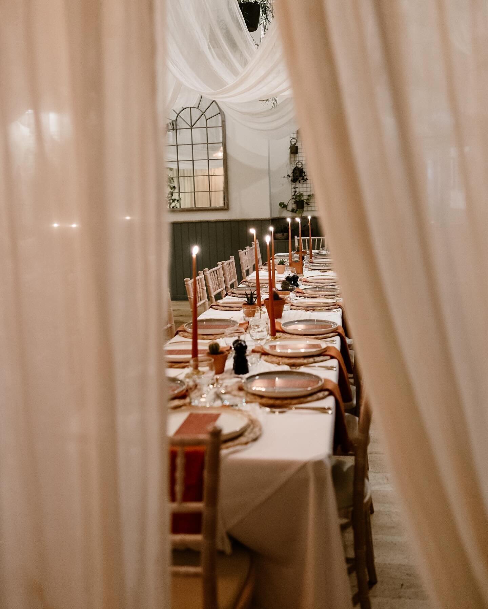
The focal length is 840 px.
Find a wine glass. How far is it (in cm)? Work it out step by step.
Position in the image: (202, 380)
Edges: (202, 356), (202, 405)
Apparent size = 405 - 356 = 49 px
True size ≈ 16.7 cm
Distance from the camera = focal length × true size / apparent size = 840 × 16.7 / 49 = 286.3 cm
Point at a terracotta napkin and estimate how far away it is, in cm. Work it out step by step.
Position in the image: (190, 471)
Edges: (183, 532), (196, 412)
Apparent size = √((196 - 183)² + (532 - 412)²) = 121 px
True size ≈ 34.6 cm
Distance from the camera = focal length × true size / apparent size = 840 × 34.6 / 121 = 240.2 cm
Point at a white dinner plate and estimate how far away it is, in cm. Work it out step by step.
Position in the image: (204, 422)
Edges: (167, 421), (249, 423)
Apparent size = √((249 - 167)² + (423 - 421)²) = 82 px
True size ≈ 25.5 cm
Distance from the camera = focal length × true size / apparent size = 840 × 25.5 / 82 = 261.2 cm
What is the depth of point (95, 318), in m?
2.058
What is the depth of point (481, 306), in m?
1.936
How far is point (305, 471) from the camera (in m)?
2.382
